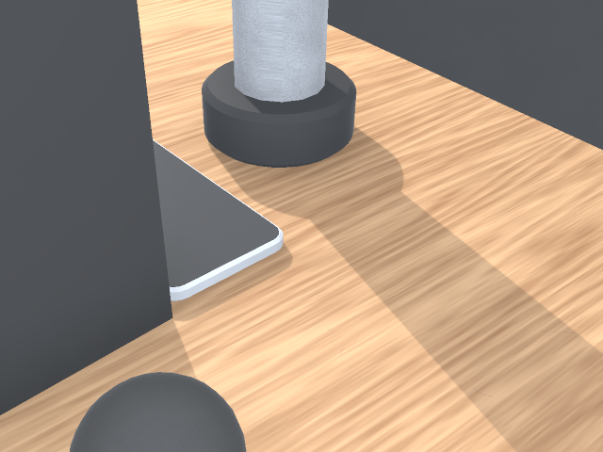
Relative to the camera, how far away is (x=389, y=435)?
0.885 feet

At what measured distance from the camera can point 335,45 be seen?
0.579 meters

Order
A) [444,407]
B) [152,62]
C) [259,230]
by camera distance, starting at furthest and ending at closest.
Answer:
[152,62] > [259,230] > [444,407]

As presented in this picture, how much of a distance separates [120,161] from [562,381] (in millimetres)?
196

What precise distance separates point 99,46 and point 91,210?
0.198ft

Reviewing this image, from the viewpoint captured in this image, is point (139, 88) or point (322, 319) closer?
point (139, 88)

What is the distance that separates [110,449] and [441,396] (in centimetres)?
13.8

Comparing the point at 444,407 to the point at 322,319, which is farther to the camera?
the point at 322,319

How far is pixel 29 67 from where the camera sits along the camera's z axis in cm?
21.9

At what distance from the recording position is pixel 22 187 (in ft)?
0.775

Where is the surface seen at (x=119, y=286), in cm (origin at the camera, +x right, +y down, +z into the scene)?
(-7.3, 2.4, 28.7)

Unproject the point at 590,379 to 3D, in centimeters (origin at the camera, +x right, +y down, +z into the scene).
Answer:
(11.9, 6.3, 29.4)

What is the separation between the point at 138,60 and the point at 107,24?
18 mm

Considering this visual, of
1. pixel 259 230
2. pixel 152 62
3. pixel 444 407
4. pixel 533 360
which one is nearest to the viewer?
pixel 444 407

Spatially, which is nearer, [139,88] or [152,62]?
[139,88]

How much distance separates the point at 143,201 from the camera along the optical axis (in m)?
0.276

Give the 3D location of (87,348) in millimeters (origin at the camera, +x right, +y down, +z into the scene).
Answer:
(-87, 50, 290)

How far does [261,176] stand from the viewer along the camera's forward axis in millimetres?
416

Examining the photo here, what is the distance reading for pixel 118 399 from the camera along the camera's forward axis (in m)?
0.214

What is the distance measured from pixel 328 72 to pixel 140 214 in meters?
0.211

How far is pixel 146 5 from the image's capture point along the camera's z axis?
0.647m

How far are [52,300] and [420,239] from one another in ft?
0.613

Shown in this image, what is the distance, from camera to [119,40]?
237mm
